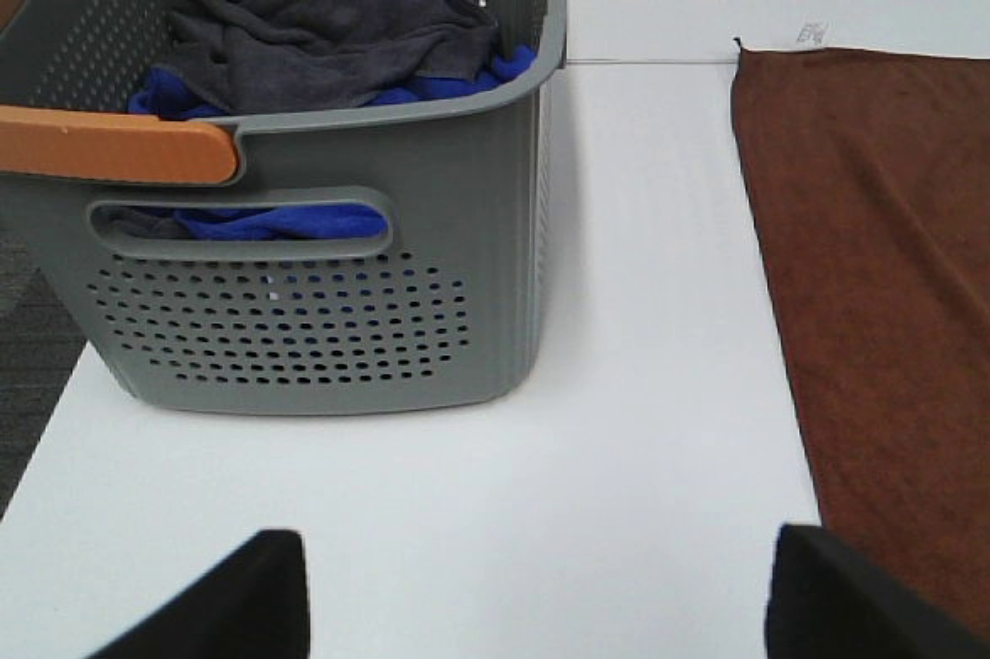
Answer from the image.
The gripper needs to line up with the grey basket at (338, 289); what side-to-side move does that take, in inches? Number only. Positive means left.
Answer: +3.3
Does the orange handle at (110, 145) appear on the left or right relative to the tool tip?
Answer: left
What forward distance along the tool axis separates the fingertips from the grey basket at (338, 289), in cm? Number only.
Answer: 25.5
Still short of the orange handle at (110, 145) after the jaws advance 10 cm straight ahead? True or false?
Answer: true
